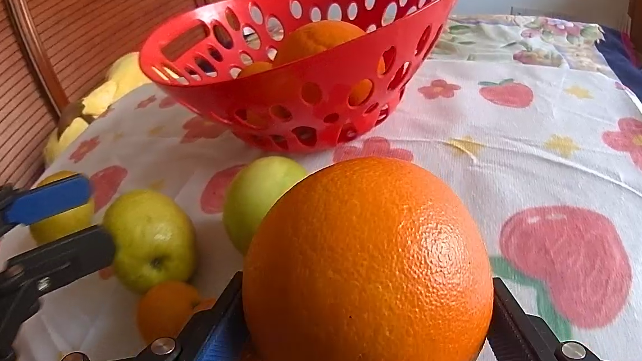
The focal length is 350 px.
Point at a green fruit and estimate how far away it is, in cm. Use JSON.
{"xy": [263, 180], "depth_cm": 15.9}
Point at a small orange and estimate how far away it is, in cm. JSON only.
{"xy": [369, 274], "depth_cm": 7.4}
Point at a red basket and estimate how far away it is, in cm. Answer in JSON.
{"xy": [294, 106], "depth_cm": 17.5}
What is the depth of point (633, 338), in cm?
11.3
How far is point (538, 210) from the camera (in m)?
0.180
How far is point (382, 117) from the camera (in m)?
0.246
